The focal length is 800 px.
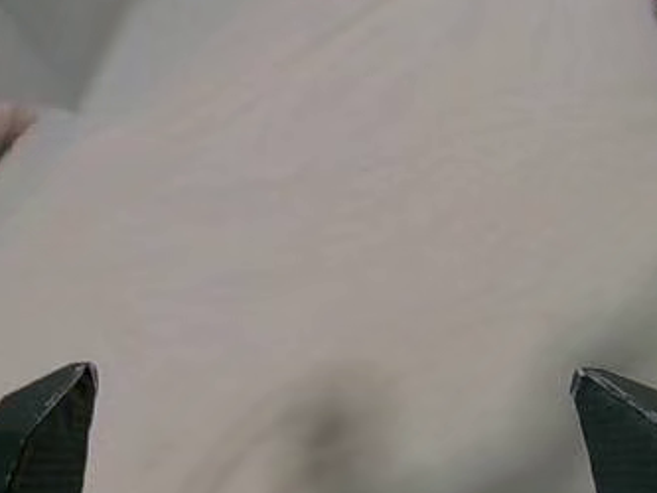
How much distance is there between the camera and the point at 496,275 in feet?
1.317

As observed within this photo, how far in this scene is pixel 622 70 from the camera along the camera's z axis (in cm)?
46.7

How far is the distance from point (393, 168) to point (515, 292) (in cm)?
17.7

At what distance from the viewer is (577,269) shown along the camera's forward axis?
1.228 ft

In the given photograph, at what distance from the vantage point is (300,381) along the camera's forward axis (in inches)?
16.73

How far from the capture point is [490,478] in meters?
0.317

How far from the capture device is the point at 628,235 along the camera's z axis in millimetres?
372

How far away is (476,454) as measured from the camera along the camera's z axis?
0.328 metres

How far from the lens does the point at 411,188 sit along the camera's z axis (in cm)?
50.6

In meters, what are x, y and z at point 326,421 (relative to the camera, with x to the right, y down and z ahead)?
(-0.001, 0.087, 0.393)

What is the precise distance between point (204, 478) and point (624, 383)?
1.115 feet

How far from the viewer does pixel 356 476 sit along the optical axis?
0.356 m

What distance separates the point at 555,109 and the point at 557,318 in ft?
0.545

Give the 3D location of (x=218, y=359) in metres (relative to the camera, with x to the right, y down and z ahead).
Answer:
(-0.069, 0.070, 0.489)

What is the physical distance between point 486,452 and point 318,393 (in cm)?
10.9

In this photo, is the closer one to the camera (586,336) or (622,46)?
(586,336)

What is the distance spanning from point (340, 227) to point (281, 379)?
4.91 inches

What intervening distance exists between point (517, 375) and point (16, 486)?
29.6cm

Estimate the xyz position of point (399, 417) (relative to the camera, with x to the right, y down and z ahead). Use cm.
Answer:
(3.2, 7.9, 36.7)
